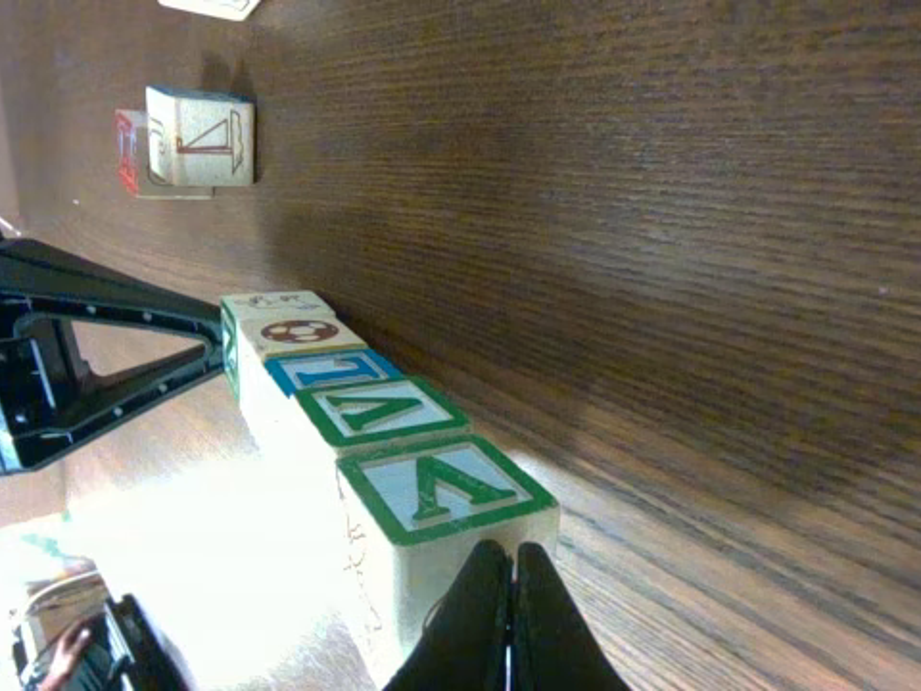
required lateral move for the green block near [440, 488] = left
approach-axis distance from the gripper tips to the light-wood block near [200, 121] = 15.9cm
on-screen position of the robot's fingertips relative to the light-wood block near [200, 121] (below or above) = below
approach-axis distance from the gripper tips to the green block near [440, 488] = 1.5cm
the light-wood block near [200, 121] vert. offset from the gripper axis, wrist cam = 5.2cm up
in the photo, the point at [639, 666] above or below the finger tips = below
